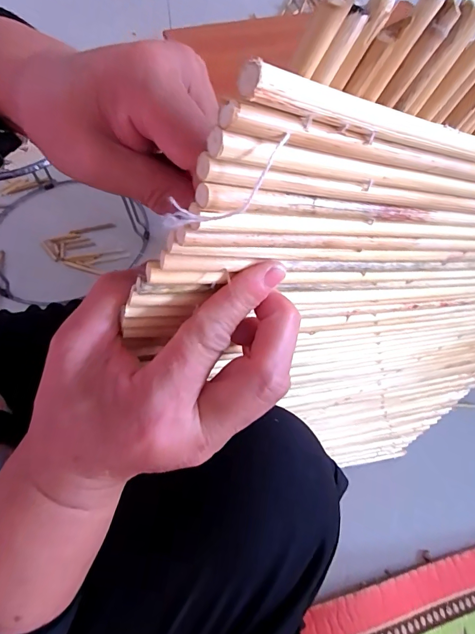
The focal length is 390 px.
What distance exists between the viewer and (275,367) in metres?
0.154

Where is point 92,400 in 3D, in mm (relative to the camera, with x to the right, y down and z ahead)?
(-57, 31, 162)

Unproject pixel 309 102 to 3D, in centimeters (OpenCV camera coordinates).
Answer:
(2.0, -6.0, 10.0)

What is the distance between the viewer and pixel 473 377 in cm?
49.2

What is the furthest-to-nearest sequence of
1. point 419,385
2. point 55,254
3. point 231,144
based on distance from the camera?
1. point 55,254
2. point 419,385
3. point 231,144

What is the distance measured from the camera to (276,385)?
0.509ft

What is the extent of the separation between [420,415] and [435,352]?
0.673ft

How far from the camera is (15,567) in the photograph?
18.6 centimetres

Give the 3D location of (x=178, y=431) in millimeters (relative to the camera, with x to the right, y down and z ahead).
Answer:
(-22, 41, 156)

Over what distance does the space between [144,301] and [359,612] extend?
1.900 ft

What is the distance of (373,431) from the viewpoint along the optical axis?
1.679ft

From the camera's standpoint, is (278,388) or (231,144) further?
(278,388)

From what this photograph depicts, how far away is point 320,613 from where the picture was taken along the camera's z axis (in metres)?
0.560

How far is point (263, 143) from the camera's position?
10.9 centimetres

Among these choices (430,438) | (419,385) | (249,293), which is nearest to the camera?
(249,293)

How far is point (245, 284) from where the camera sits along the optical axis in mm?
159

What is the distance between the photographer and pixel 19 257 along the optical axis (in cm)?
87.3

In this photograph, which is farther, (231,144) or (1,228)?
(1,228)

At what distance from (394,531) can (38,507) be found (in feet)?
1.967

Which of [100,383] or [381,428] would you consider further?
[381,428]

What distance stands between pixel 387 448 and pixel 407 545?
141mm

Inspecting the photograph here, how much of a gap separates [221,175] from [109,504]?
169mm

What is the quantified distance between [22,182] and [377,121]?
3.469 ft
